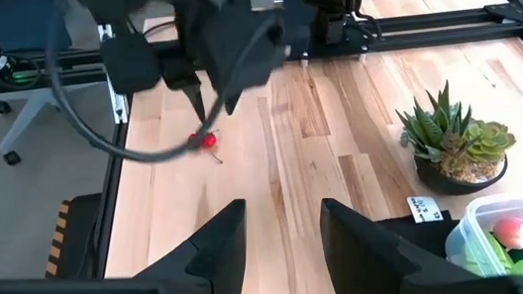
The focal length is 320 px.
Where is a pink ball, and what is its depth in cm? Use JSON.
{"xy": [513, 229], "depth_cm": 33.3}
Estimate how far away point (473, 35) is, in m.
0.601
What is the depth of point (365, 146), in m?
0.476
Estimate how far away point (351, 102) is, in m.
0.528
